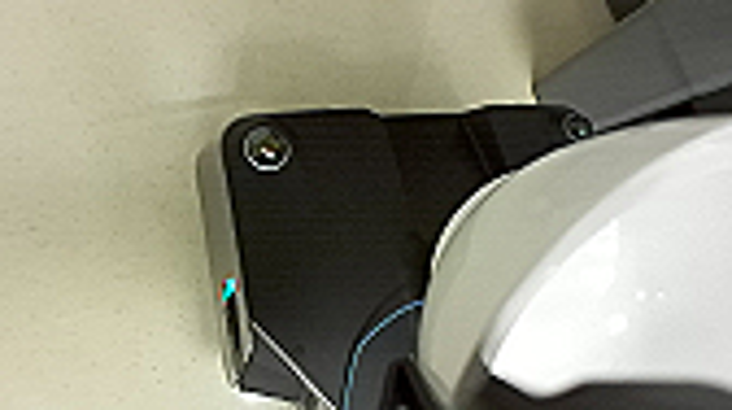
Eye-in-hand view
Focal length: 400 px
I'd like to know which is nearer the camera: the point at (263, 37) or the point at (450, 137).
the point at (450, 137)
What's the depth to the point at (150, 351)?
about 66.2 cm
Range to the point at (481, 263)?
about 15.2 cm
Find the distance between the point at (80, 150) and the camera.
about 69.8 cm
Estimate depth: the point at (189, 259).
about 71.0 cm
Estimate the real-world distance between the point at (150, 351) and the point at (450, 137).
about 61.2 cm
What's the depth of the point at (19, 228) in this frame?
about 64.6 cm
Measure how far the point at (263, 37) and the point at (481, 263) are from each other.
about 85.3 cm
